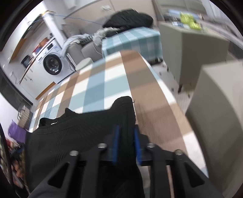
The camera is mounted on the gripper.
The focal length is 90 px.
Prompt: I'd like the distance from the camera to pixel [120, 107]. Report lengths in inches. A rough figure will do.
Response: Along the camera's viewing axis, pixel [120, 107] is 7 in out.

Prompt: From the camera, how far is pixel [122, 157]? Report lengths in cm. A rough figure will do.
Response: The distance between the lens and pixel [122, 157] is 11 cm.

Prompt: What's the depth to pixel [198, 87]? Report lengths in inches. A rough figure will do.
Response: The distance from the camera to pixel [198, 87] is 6 in.

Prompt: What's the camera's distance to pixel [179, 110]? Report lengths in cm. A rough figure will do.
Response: Pixel [179, 110] has a depth from the camera of 15 cm.

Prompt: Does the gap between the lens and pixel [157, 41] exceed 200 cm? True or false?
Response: False.

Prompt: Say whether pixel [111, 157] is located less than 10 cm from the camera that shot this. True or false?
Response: True.

